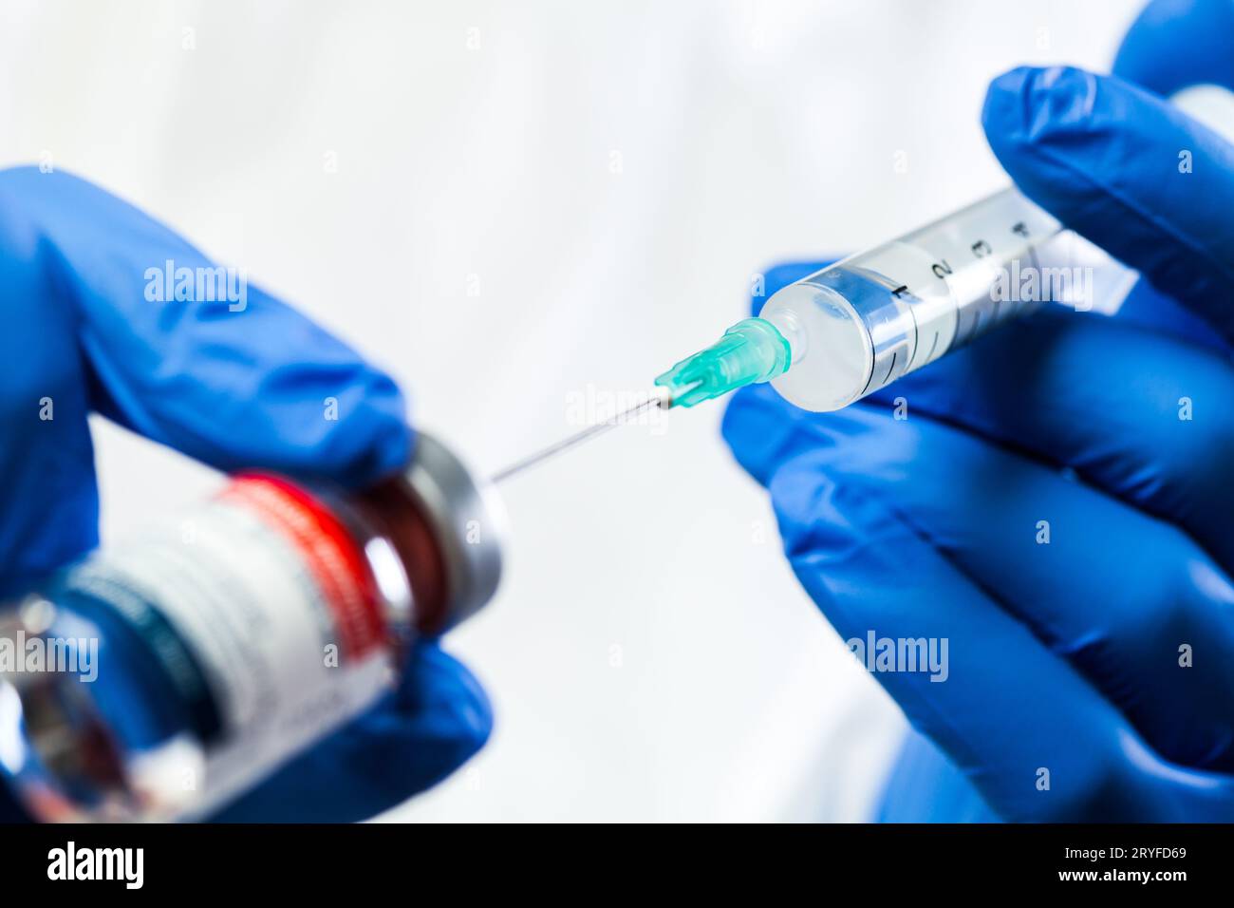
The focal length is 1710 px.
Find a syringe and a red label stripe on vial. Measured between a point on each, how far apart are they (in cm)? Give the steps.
Syringe: at (874, 316), depth ≈ 21.8 cm
Red label stripe on vial: at (319, 555), depth ≈ 17.6 cm
Offset across the image ≈ 6.9 cm
Depth offset = 21.8 - 17.6 = 4.2 cm
Straight-line distance = √(offset across the image² + depth offset²) = √(6.9² + 4.2²) = 8.1 cm
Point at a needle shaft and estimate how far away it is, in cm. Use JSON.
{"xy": [576, 439], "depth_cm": 20.4}
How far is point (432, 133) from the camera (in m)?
0.301
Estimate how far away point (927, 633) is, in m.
0.232
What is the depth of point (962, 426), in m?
0.247
